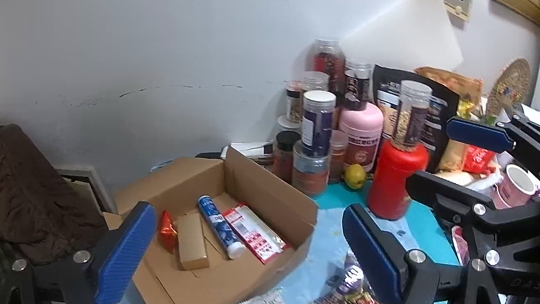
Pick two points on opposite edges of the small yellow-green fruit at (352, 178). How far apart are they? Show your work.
Actual span: about 5.8 cm
Opposite edges: (348, 188), (360, 164)
Apparent span = sqrt((360 - 348)^2 + (188 - 164)^2) = 27 px
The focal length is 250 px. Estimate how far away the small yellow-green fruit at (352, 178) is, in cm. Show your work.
Depth = focal length * actual span / apparent span = 250 * 5.8 / 27 = 53.7 cm
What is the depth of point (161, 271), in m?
0.36
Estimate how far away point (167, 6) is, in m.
0.53
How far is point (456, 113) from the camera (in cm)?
35.8
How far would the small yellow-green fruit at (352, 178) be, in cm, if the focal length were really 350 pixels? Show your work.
Depth = focal length * actual span / apparent span = 350 * 5.8 / 27 = 75.2 cm
